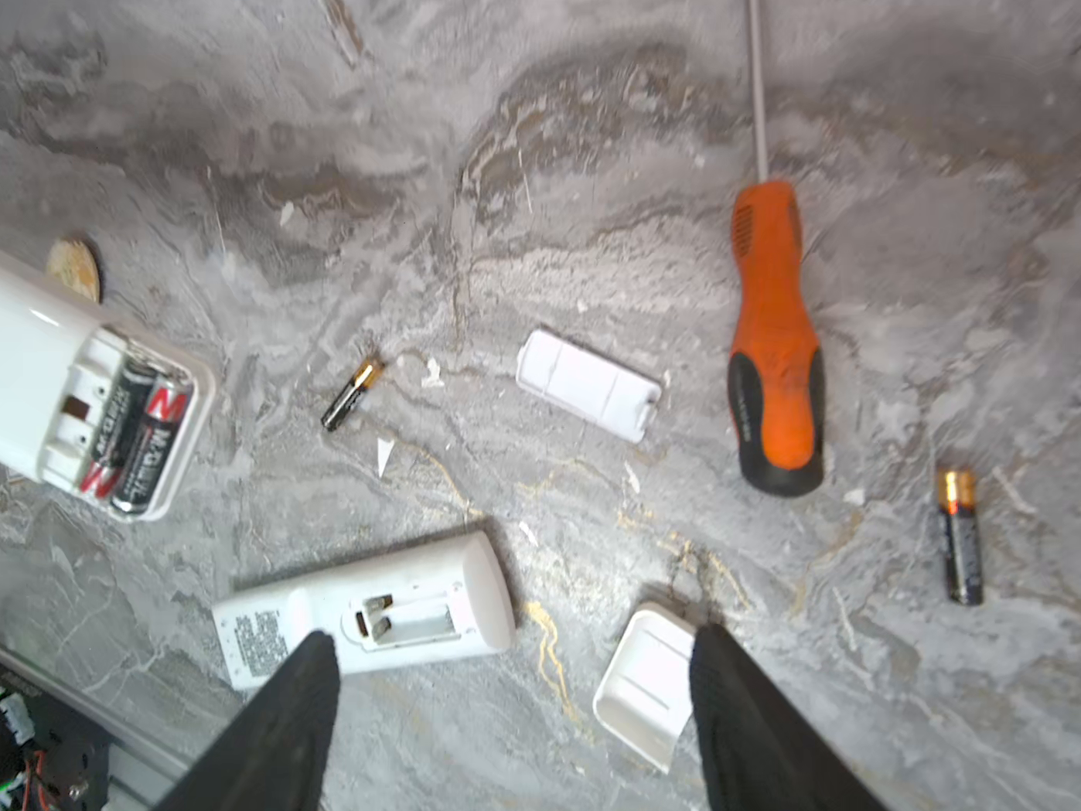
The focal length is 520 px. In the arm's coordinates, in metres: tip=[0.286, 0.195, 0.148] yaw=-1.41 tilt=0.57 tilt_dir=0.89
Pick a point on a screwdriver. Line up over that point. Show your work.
Screwdriver: pixel (777, 381)
Spot straight below the gripper: (627, 473)
Offset right in the picture ≈ 0.053 m
Offset up in the picture ≈ 0.041 m
Picture right, in the arm's axes = (cos(yaw), sin(yaw)) = (cos(-1.41), sin(-1.41)) = (0.160, -0.987)
Picture up, in the arm's axes = (-sin(yaw), cos(yaw)) = (0.987, 0.160)
Move = offset right × picture right + offset up × picture up = 0.053 × (0.160, -0.987) + 0.041 × (0.987, 0.160) = (0.049, -0.046) m
Goal = tip + move = (0.286, 0.195) + (0.049, -0.046) = (0.335, 0.149) m
Length of the move = √(0.049² + (-0.046)²) = 0.067 m
Lined up before moving (within 0.02 m)? 0.067 ≥ 0.02, so no
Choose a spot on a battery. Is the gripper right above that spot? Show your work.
Battery: pixel (164, 414)
Spot straight below the gripper: (627, 473)
Offset right in the picture ≈ -0.128 m
Offset up in the picture ≈ 0.031 m
Picture right, in the arm's axes = (cos(yaw), sin(yaw)) = (cos(-1.41), sin(-1.41)) = (0.160, -0.987)
Picture up, in the arm's axes = (-sin(yaw), cos(yaw)) = (0.987, 0.160)
Move = offset right × picture right + offset up × picture up = -0.128 × (0.160, -0.987) + 0.031 × (0.987, 0.160) = (0.010, 0.131) m
Goal = tip + move = (0.286, 0.195) + (0.010, 0.131) = (0.296, 0.326) m
Length of the move = √(0.010² + 0.131²) = 0.131 m
Lined up (within 0.02 m)? 0.131 ≥ 0.02, so no
